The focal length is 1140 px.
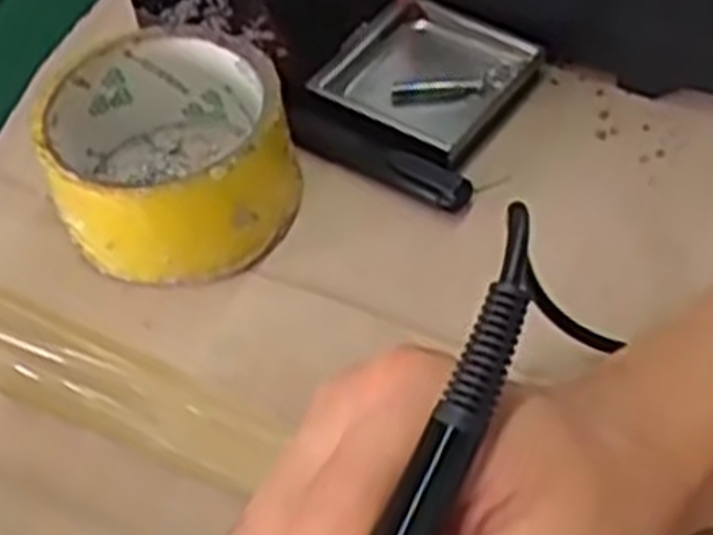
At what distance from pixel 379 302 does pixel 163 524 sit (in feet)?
0.339

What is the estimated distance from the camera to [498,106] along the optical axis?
0.448 metres

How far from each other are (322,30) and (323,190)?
2.52 inches

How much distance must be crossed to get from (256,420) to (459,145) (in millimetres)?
143

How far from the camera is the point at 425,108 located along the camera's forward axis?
44.2 centimetres

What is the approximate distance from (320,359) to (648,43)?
0.178 m

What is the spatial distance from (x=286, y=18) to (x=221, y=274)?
105mm

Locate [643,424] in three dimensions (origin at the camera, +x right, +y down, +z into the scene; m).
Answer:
(0.071, 0.039, 0.281)

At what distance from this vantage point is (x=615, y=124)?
0.442 m

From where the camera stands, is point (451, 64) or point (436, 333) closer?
point (436, 333)

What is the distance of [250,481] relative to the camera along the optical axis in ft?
1.153

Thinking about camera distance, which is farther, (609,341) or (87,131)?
(87,131)

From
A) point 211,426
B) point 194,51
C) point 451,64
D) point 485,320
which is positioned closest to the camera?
point 485,320

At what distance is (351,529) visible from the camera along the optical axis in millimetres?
242

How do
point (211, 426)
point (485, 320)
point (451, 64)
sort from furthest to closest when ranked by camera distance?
point (451, 64) > point (211, 426) > point (485, 320)

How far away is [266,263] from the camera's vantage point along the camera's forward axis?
407 mm

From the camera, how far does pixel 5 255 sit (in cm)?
41.6

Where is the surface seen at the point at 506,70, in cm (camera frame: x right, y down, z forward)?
(5.9, -7.8, 45.1)

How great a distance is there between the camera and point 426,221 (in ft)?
1.349

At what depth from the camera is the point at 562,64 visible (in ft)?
1.510

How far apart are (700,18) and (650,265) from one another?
0.092 m

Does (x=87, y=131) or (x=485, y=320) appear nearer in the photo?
(x=485, y=320)

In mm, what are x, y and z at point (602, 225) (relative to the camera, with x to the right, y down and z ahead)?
(90, -15, 413)
